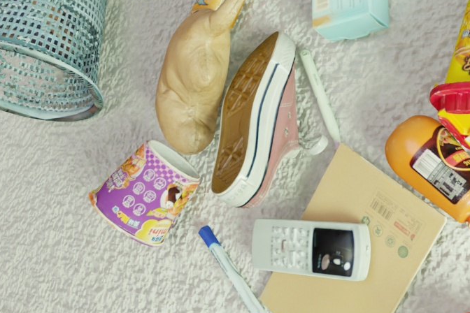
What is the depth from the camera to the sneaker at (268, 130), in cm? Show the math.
Opposite edges: (263, 42), (262, 201)
Actual size across the view: about 18.1 cm
Apparent size = sqrt((263 - 262)^2 + (201 - 42)^2) = 159 px
Focal length: about 640 px
Depth = focal length * actual size / apparent size = 640 * 18.1 / 159 = 72.9 cm
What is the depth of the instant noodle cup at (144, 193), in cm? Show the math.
Opposite edges: (170, 148), (118, 229)
Actual size across the view: about 12.0 cm
Apparent size = sqrt((170 - 118)^2 + (229 - 148)^2) = 96 px
Depth = focal length * actual size / apparent size = 640 * 12.0 / 96 = 80.0 cm
